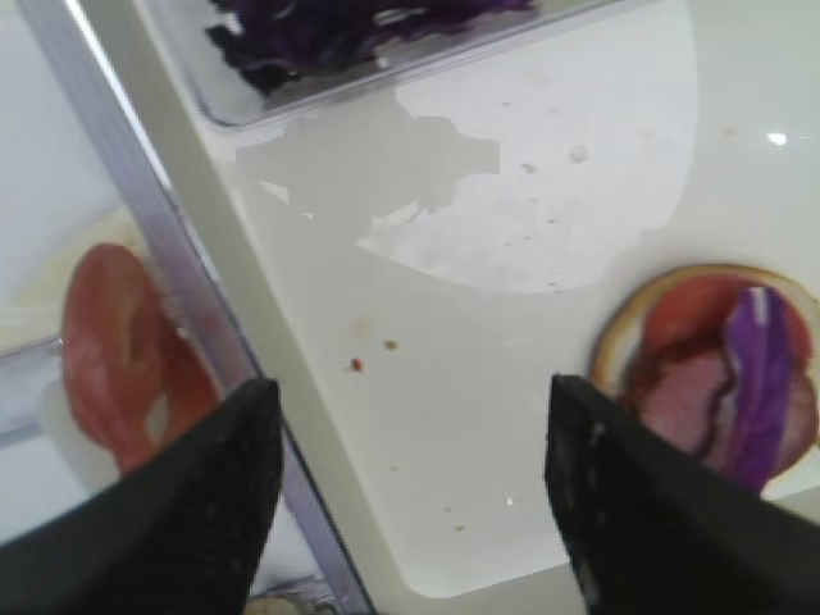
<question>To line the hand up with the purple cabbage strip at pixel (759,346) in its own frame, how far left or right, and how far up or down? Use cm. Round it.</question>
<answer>11 right; 2 down</answer>
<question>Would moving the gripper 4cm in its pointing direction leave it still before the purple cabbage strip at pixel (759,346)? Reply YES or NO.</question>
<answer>YES</answer>
